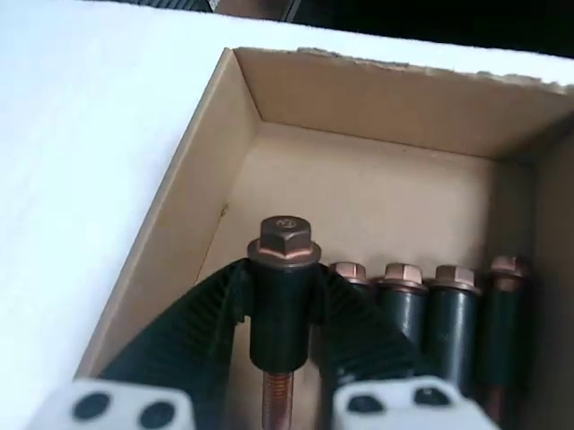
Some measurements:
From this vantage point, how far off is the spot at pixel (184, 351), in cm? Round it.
That's 9 cm.
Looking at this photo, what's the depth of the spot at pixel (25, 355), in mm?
Maybe 193 mm.
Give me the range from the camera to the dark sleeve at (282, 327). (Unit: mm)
I'd say 123 mm.
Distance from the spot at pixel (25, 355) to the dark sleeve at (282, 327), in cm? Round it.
Just about 14 cm.
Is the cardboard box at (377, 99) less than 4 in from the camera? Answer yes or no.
No.
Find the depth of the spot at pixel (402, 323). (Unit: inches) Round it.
6 in from the camera.
